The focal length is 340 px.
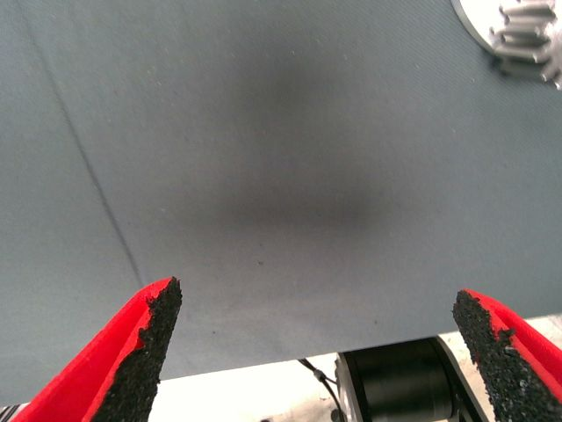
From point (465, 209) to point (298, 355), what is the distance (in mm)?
147

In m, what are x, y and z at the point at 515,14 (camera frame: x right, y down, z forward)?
(0.094, -0.082, 0.139)

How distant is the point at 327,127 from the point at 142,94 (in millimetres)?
84

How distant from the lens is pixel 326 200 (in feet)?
0.599

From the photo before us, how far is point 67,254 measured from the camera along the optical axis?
182mm

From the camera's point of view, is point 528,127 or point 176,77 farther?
point 528,127

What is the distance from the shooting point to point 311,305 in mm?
218

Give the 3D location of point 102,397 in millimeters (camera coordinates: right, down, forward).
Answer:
(-33, 33, 60)

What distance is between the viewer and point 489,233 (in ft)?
0.672

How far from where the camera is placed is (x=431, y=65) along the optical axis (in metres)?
0.153

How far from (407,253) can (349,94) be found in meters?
0.103

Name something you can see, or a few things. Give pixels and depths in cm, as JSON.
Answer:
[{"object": "mounted gear", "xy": [527, 40], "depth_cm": 14.4}]

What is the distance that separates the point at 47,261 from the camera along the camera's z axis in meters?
0.183

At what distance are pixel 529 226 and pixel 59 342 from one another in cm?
29.9

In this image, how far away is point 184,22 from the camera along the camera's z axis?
136 millimetres

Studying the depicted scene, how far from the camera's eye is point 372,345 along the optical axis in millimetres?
243

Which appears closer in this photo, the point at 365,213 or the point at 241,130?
the point at 241,130

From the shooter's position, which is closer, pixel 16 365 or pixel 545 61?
pixel 545 61
